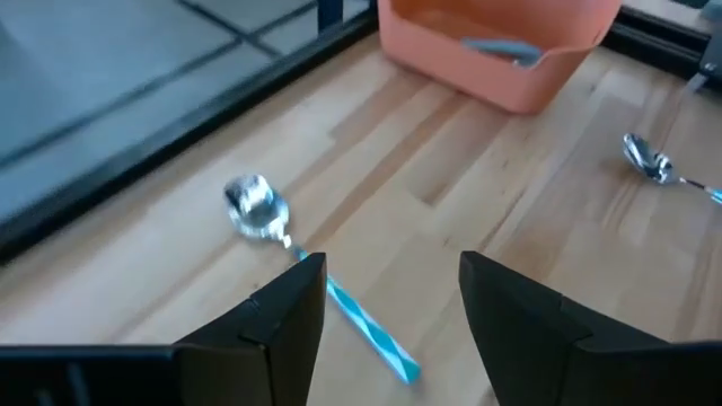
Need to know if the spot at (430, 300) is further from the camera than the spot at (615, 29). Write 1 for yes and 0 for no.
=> 0
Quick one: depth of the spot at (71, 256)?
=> About 239 mm
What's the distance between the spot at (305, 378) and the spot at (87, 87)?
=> About 2049 mm
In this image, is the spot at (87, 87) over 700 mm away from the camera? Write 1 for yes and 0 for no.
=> 1
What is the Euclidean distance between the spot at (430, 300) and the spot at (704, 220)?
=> About 233 mm
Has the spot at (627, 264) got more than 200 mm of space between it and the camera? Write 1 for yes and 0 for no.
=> 1
